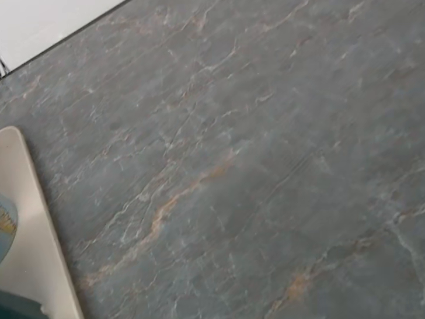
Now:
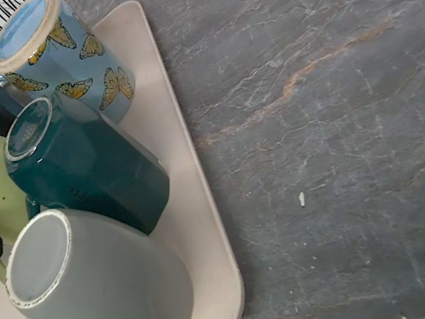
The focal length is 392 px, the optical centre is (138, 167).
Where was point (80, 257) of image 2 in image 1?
out of view
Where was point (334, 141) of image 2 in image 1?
[198, 281]
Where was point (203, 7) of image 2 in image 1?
[78, 134]
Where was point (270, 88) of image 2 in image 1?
[140, 223]
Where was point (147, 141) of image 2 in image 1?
[29, 287]
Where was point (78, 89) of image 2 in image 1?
out of view
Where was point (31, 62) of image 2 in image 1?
out of view
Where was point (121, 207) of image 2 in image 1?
out of view
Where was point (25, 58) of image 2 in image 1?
out of view
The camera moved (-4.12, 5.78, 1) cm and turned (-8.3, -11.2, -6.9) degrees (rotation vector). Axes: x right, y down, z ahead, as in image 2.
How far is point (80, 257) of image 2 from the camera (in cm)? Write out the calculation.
In image 1: out of view, so can't triangulate
Depth by eye ≈ 20.2 cm
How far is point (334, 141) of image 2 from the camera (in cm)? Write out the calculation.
In image 1: (198, 281)
Lens distortion: small, but non-square pixels can throw off triangulation
Depth by eye ≈ 25.4 cm
